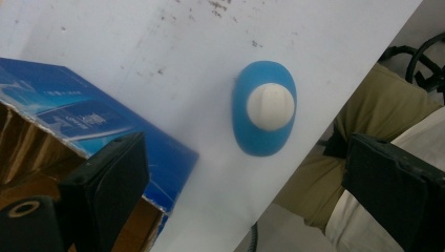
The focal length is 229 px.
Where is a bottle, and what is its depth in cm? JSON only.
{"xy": [266, 114], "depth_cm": 15.3}
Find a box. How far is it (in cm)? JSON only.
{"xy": [79, 123], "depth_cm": 22.4}
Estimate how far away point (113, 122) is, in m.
0.275
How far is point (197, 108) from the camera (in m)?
0.349
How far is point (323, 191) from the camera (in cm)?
50.2
